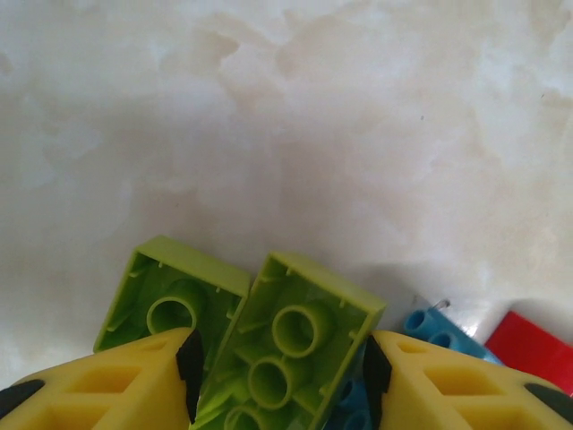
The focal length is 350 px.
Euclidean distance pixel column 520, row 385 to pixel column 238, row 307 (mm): 63
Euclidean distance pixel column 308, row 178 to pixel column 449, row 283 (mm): 59
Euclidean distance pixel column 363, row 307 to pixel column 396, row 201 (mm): 40
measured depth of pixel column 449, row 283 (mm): 117
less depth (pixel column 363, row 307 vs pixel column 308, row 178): pixel column 363, row 307
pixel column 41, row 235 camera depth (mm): 112
